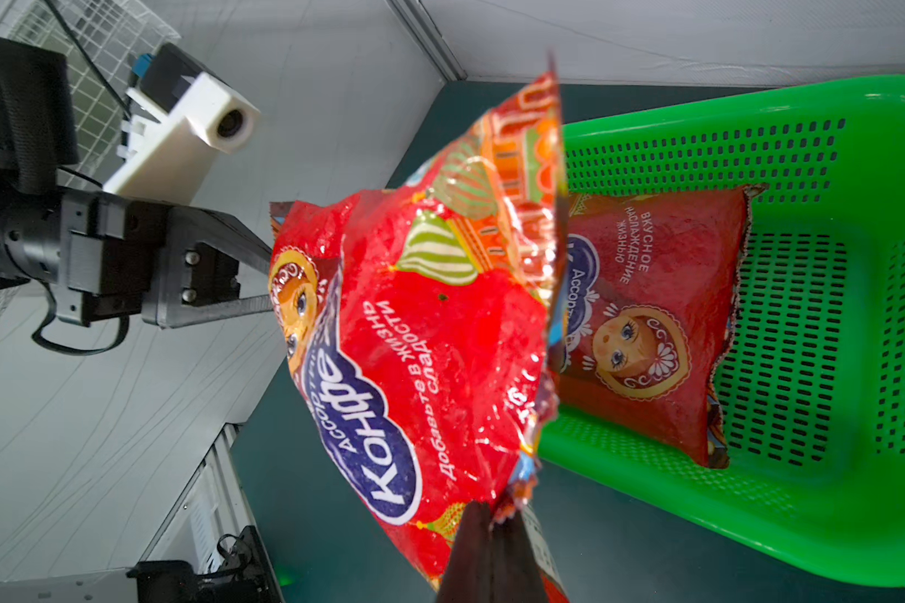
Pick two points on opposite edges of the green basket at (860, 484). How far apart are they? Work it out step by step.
Real size ≈ 26.7 cm
Edges: (771, 91), (771, 554)
Size in the image = 554 − 91 = 463 px
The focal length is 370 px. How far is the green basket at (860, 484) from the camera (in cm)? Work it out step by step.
Distance = focal length × real size ÷ size in the image = 370 × 26.7 ÷ 463 = 21.3 cm
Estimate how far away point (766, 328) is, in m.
0.290
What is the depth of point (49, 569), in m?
0.567
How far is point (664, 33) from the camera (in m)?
0.398
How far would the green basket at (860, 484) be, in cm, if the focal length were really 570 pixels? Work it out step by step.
Distance = focal length × real size ÷ size in the image = 570 × 26.7 ÷ 463 = 32.9 cm
